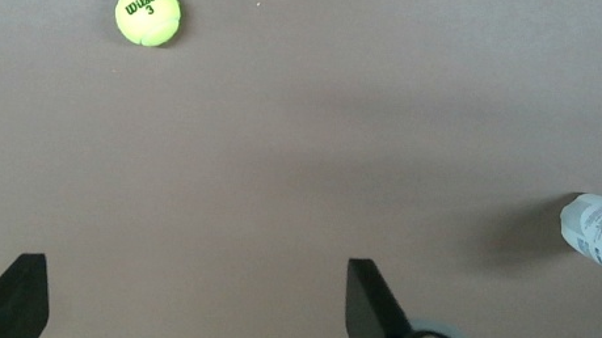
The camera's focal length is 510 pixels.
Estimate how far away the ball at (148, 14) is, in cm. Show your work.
Physical span ≈ 7.0 cm
Opposite edges: (114, 14), (181, 14)
Span in the image = 181 - 114 = 67 px
Depth = focal length × physical span / span in the image = 510 × 7.0 / 67 = 53.3 cm
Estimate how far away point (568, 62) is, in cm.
59.8
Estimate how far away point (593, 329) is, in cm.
64.2
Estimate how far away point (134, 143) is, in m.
0.60
